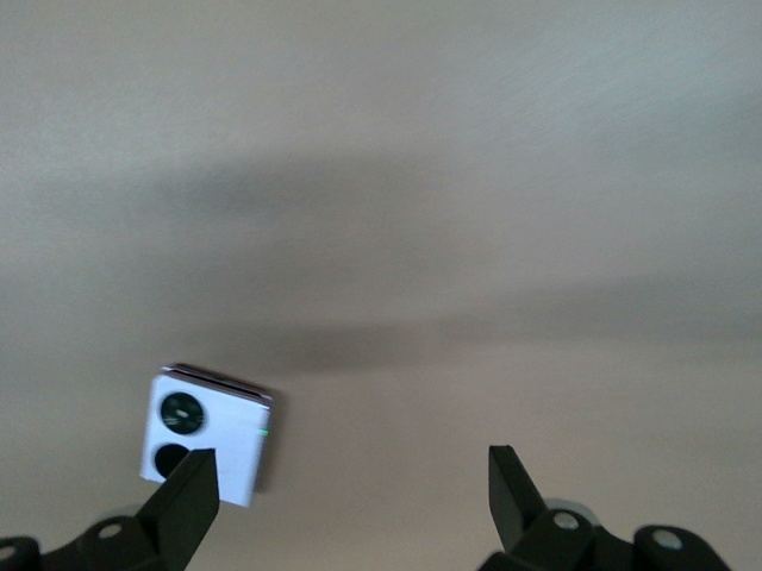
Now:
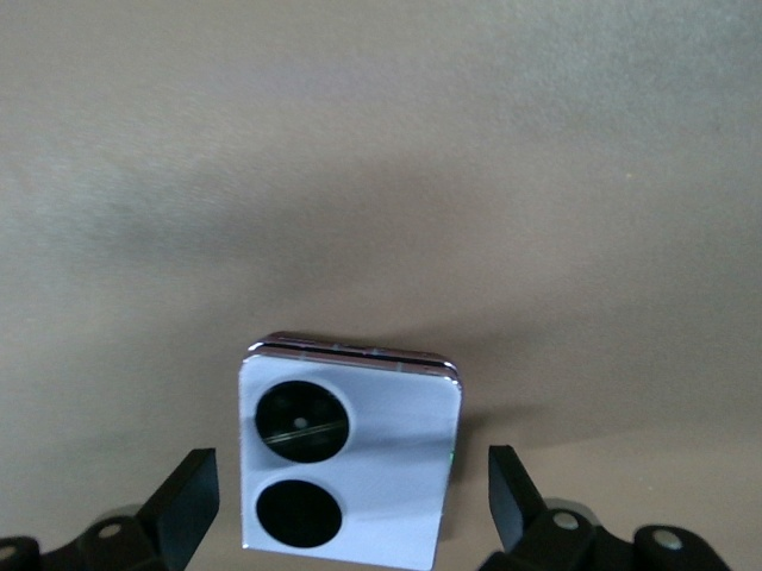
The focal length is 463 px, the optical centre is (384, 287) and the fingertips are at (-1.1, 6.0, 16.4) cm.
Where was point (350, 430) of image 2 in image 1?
[207, 422]
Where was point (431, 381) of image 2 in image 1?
[251, 404]
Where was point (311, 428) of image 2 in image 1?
[187, 418]
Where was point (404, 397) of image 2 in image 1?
[237, 410]
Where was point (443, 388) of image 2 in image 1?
[256, 408]
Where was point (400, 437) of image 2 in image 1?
[232, 430]
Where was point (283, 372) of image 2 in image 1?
[177, 387]
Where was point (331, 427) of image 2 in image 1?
[197, 419]
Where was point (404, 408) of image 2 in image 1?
[236, 415]
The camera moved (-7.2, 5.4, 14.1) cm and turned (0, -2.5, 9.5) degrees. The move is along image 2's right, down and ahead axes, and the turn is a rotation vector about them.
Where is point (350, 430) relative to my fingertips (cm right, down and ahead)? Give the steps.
Match in image 1: (207, 422)
Lens distortion: small
Without the rotation = (207, 422) rotated by (0, 2.5, -9.5) degrees = (254, 445)
Parallax in x = 254 - 350 = -96 px
Pixels from centre = 254 - 384 = -130 px
Depth = (focal length * move right - pixels from centre * move ahead) / parallax = (463 * (-7.2) - (-130) * 14.1) / (-96) = (-3333.6 - (-1833)) / (-96) = -1500.6 / (-96) = 15.6 cm
Right of the camera = (x - centre x) * depth / focal length = (350 - 384) * 15.6 / 463 = -1.1 cm
Down from the camera = (y - centre y) * depth / focal length = (430 - 287) * 15.6 / 463 = 4.8 cm
Offset = (right, down, depth) - fingertips = (-1.1, 4.8, 15.6) - (-1.1, 6.0, 16.4) = (0.0, -1.2, -0.8) cm
Between the fingers? maybe
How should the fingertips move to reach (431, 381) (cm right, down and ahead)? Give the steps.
Match in image 1: (251, 404)
Lens distortion: small
Without the rotation = (251, 404) rotated by (0, 2.5, -9.5) degrees = (293, 421)
Parallax in x = 293 - 431 = -138 px
Pixels from centre = 293 - 384 = -91 px
Depth = (focal length * move right - pixels from centre * move ahead) / parallax = (463 * (-7.2) - (-91) * 14.1) / (-138) = (-3333.6 - (-1283.1)) / (-138) = -2050.5 / (-138) = 14.9 cm
Right of the camera = (x - centre x) * depth / focal length = (431 - 384) * 14.9 / 463 = 1.5 cm
Down from the camera = (y - centre y) * depth / focal length = (381 - 287) * 14.9 / 463 = 3.0 cm
Offset = (right, down, depth) - fingertips = (1.5, 3.0, 14.9) - (-1.1, 6.0, 16.4) = (2.6, -3.0, -1.5) cm
Between the fingers? no
